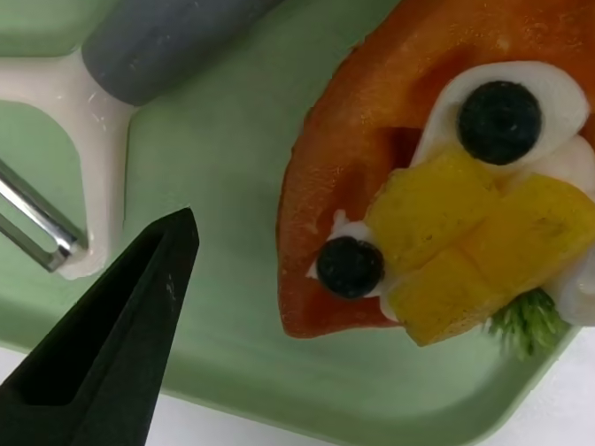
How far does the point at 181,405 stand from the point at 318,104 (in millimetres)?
134

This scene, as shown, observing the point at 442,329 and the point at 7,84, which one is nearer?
the point at 442,329

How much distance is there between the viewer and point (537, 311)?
4.14 inches

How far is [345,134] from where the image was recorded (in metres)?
0.11

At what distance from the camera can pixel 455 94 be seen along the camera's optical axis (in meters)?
0.09

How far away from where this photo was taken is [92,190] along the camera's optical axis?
0.498 ft

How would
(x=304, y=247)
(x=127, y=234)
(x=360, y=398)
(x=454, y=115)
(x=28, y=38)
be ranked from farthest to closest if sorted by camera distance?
(x=360, y=398) → (x=127, y=234) → (x=28, y=38) → (x=304, y=247) → (x=454, y=115)

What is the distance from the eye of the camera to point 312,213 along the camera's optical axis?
11.5cm

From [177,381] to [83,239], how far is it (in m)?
0.05

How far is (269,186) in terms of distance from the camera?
6.08 inches

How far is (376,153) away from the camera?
0.11 metres

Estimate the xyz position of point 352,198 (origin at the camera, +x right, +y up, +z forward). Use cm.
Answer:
(1.1, 0.5, 11.1)

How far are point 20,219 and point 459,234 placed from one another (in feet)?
0.42

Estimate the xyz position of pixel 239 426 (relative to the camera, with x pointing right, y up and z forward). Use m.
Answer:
(-0.021, -0.074, 0.208)

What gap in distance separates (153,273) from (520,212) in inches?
2.43

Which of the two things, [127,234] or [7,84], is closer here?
[7,84]

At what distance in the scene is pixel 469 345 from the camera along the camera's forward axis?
0.17 m

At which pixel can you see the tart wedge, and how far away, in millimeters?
(467, 168), 92 millimeters
